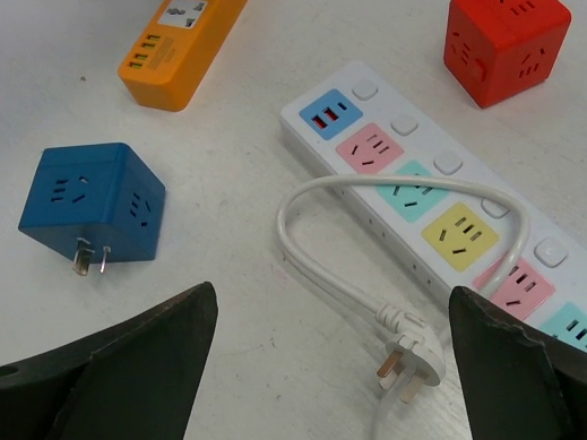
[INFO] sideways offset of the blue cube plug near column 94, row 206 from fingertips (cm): left 14.7
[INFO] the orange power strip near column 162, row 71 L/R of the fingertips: left
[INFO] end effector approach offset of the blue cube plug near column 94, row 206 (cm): 10.2
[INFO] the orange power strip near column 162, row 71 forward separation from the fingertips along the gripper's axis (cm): 24.0
